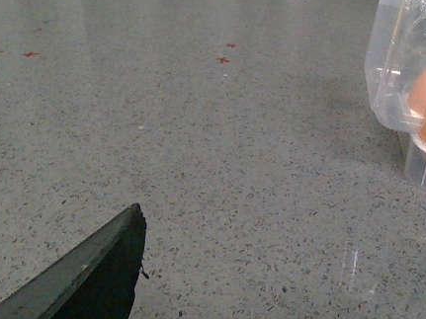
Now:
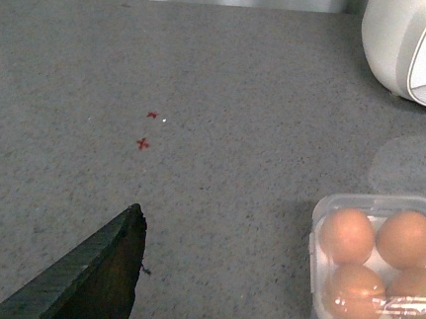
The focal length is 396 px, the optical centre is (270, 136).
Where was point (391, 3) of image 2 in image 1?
out of view
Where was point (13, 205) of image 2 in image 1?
[108, 86]
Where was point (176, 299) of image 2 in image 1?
[263, 148]
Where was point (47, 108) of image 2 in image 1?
[137, 38]
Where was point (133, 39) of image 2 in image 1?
[211, 7]
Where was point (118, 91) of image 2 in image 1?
[199, 32]
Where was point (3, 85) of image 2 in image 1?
[99, 25]
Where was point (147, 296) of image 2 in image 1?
[235, 144]
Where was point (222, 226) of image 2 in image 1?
[304, 109]
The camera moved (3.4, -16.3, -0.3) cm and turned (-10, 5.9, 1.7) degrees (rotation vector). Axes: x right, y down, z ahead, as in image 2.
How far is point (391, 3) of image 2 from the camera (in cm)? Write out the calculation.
Match in image 1: out of view, so can't triangulate
Depth ≈ 44.7 cm
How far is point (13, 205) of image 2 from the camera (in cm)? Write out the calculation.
Match in image 1: (108, 86)
Lens distortion: small
Without the rotation = (108, 86) rotated by (10, -5.9, -1.7) degrees = (48, 15)
Parallax in y = 15 - 205 = -190 px
Pixels from centre = 15 - 136 = -121 px
Depth = (focal length * move down - pixels from centre * move ahead) / parallax = (396 * (-16.3) - (-121) * (-0.3)) / (-190) = (-6454.8 - 36.3) / (-190) = -6491.1 / (-190) = 34.2 cm
